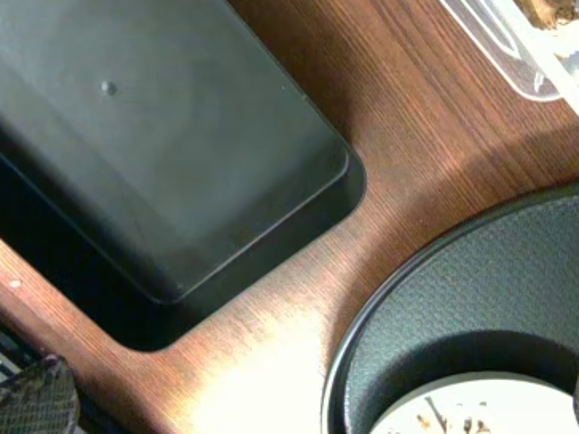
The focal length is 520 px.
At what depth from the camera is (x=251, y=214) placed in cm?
32.4

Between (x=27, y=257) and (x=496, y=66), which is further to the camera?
(x=27, y=257)

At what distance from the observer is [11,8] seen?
0.292 metres

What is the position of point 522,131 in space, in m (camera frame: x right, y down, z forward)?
(0.134, -0.049, 0.286)

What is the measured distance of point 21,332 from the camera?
38.4 cm

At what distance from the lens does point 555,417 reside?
1.145 ft

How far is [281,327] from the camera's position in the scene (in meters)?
0.358

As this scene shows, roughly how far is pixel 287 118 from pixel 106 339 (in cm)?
20.7

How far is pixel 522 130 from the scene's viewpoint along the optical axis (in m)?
0.286

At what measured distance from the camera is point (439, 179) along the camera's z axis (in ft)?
0.994

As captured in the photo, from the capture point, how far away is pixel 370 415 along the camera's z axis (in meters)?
0.376

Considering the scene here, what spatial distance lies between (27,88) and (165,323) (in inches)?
6.57

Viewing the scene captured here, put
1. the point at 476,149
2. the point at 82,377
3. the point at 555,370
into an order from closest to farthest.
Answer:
the point at 476,149, the point at 555,370, the point at 82,377

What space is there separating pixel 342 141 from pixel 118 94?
0.132 meters

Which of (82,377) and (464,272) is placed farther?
(82,377)

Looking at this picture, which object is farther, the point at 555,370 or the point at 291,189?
the point at 555,370

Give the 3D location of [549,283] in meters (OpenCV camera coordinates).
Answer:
(0.165, 0.042, 0.318)

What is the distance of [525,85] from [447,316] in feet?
0.505

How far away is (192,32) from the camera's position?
285 mm

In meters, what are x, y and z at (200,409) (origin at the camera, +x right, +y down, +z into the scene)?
(-0.065, 0.142, 0.394)

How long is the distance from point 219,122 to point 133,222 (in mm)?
89

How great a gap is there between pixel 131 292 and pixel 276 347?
10.4cm

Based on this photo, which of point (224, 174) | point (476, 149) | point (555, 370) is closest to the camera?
point (476, 149)
